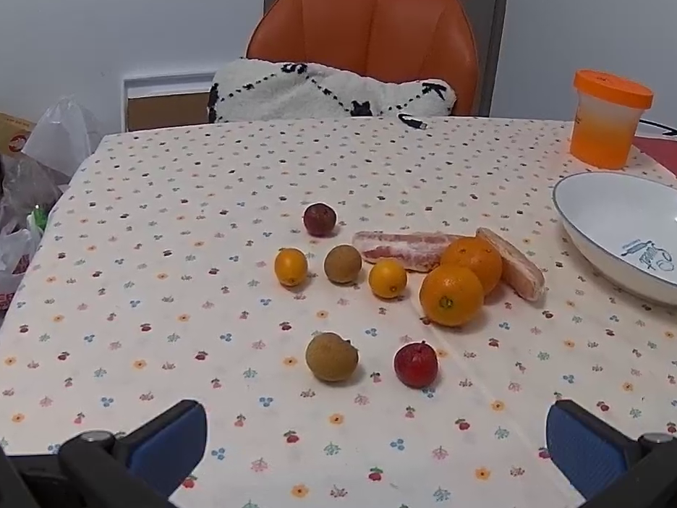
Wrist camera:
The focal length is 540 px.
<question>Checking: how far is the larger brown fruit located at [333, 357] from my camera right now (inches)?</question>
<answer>From the lens, the larger brown fruit located at [333, 357] is about 11 inches away.</answer>
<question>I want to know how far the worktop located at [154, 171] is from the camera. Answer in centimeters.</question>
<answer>The worktop located at [154, 171] has a depth from the camera of 50 centimeters.</answer>
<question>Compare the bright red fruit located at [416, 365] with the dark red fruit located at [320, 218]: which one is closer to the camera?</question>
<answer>Weighing the bright red fruit located at [416, 365] against the dark red fruit located at [320, 218] for camera distance, the nearer is the bright red fruit.</answer>
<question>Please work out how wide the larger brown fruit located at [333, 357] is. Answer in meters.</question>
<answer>For the larger brown fruit located at [333, 357], the width is 0.03 meters.</answer>
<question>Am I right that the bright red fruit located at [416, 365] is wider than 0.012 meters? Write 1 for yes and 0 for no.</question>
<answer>1</answer>
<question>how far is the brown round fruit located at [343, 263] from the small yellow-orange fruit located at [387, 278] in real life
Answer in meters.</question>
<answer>The small yellow-orange fruit located at [387, 278] and the brown round fruit located at [343, 263] are 0.03 meters apart.</answer>
